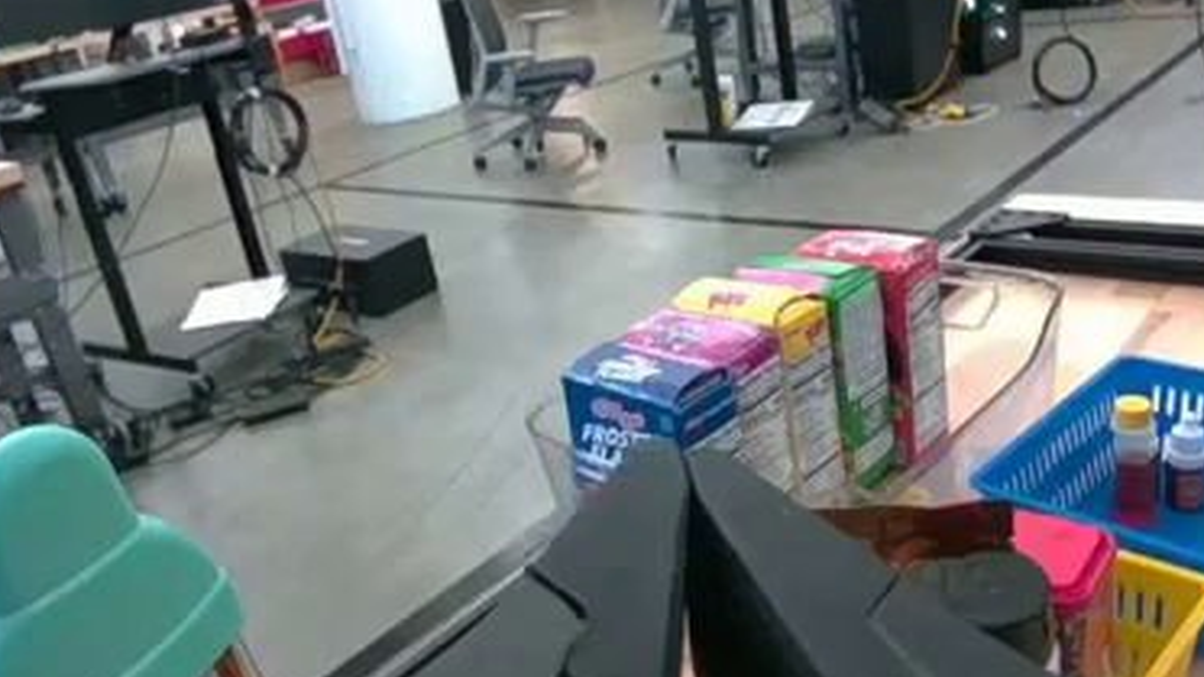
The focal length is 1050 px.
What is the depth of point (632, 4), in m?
4.961
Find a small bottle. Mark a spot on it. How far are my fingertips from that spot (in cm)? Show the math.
Where the fingertips would meet: at (682, 489), depth ≈ 11.0 cm
Small bottle: at (1192, 438), depth ≈ 48.5 cm
Forward = object depth − fingertip depth = 48.5 − 11.0 = 37.5 cm
Right of the fingertips ≈ 27.3 cm
Down from the fingertips ≈ 4.3 cm
Straight-line distance = √(forward² + right² + down²) = √(37.5² + 27.3² + 4.3²) = 46.6 cm
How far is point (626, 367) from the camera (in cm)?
47.2
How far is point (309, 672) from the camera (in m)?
1.574
